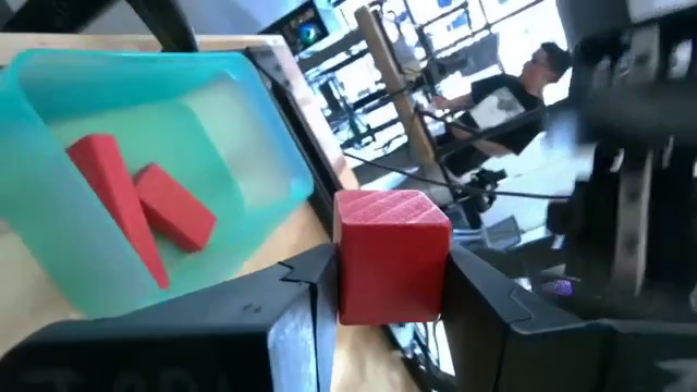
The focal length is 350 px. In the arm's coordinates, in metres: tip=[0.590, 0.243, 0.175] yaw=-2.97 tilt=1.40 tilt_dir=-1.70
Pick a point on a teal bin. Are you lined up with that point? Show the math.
Teal bin: pixel (272, 130)
Spot straight below the gripper: (69, 377)
Offset right in the picture ~ 0.014 m
Offset up in the picture ~ 0.199 m
Picture right, in the arm's axes = (cos(yaw), sin(yaw)) = (cos(-2.97), sin(-2.97)) = (-0.985, -0.171)
Picture up, in the arm's axes = (-sin(yaw), cos(yaw)) = (0.171, -0.985)
Move = offset right * picture right + offset up * picture up = 0.014 * (-0.985, -0.171) + 0.199 * (0.171, -0.985) = (0.020, -0.198) m
New position = tip + move = (0.590, 0.243) + (0.020, -0.198) = (0.610, 0.045) m
Length of the move = sqrt(0.020**2 + (-0.198)**2) = 0.199 m
Lined up (within 0.02 m)? 0.199 >= 0.02, so no
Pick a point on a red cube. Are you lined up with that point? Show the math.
Red cube: pixel (393, 256)
Spot straight below the gripper: (69, 377)
Offset right in the picture ~ -0.012 m, after correcting for the viewing angle (in raw pixels, the point is right of the landing spot)
Offset up in the picture ~ -0.011 m, after correcting for the viewing angle (in raw pixels, the point is above the landing spot)
Picture right, in the arm's axes = (cos(yaw), sin(yaw)) = (cos(-2.97), sin(-2.97)) = (-0.985, -0.171)
Picture up, in the arm's axes = (-sin(yaw), cos(yaw)) = (0.171, -0.985)
Move = offset right * picture right + offset up * picture up = -0.012 * (-0.985, -0.171) + (-0.011) * (0.171, -0.985) = (0.010, 0.013) m
New position = tip + move = (0.590, 0.243) + (0.010, 0.013) = (0.600, 0.256) m
Length of the move = sqrt(0.010**2 + 0.013**2) = 0.016 m
Lined up (within 0.02 m)? 0.016 < 0.02, so yes
